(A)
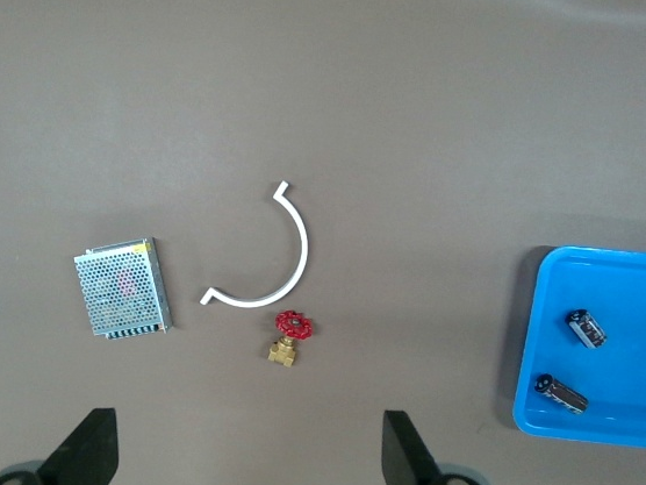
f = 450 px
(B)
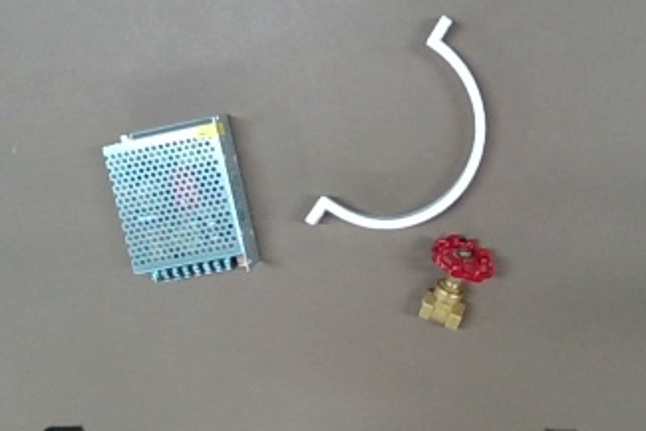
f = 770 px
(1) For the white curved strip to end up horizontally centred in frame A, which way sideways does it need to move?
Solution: right
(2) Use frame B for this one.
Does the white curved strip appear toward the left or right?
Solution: right
